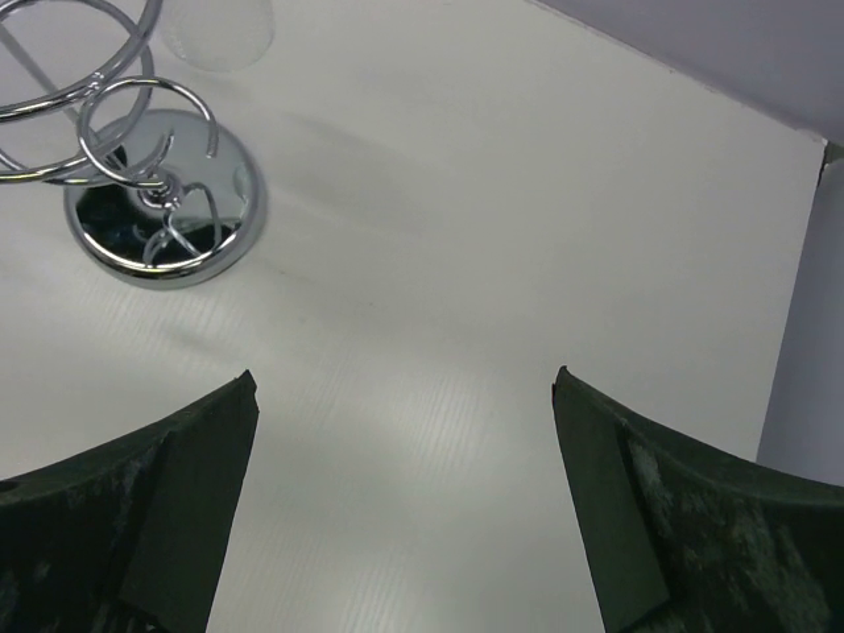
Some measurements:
Looking at the gripper, is the grey round disc at (112, 224) off to its left or its right? left
how far in front of the tool tip is the grey round disc at (112, 224), along the approach 0.222 m
